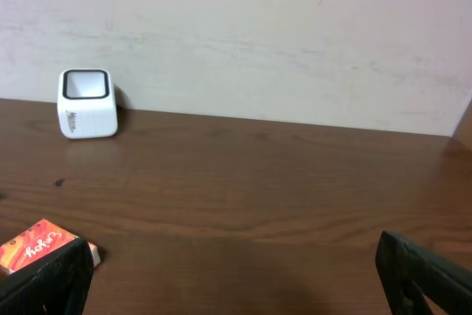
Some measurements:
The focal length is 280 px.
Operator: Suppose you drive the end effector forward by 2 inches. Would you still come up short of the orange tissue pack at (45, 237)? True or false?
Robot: true
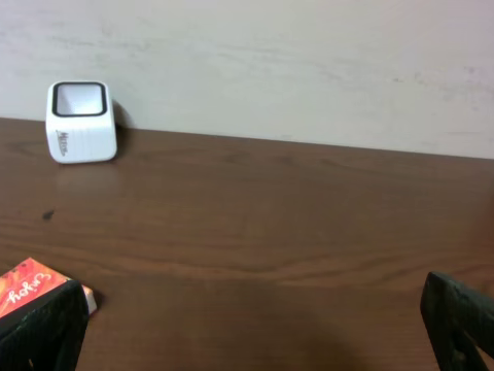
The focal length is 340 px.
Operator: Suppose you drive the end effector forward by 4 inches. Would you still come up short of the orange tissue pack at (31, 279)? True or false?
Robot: true
